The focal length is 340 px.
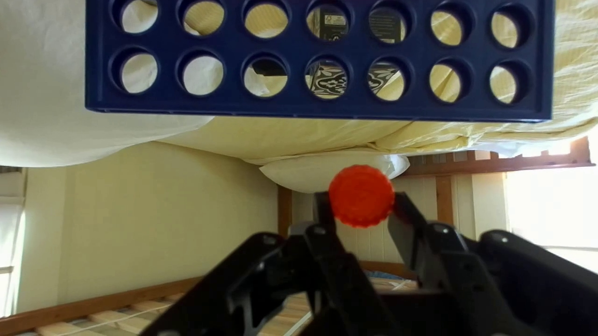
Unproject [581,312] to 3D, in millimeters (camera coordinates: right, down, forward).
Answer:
(77, 39, 94)

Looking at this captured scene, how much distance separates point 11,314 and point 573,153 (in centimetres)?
207.2

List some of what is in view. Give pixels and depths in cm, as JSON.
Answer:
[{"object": "orange-red chip", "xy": [361, 196], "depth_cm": 15.9}]

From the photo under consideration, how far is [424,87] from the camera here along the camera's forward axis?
8.03 inches

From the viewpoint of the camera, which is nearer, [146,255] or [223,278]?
[223,278]

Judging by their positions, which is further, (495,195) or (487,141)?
(495,195)

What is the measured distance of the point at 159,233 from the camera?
154.0 cm

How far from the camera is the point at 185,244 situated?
164.1 centimetres

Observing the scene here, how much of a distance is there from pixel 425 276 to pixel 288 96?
0.409 ft

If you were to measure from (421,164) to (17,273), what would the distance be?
1.674 metres

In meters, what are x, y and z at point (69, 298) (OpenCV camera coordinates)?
(-0.816, 0.453, 1.211)

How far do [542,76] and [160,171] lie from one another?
1.594 metres

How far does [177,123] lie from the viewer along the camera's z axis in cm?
55.9

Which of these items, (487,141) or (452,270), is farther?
(487,141)

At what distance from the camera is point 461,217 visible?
167.7 centimetres

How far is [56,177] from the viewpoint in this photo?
125.1 centimetres

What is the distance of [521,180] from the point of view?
4.944ft

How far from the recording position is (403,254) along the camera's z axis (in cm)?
14.6
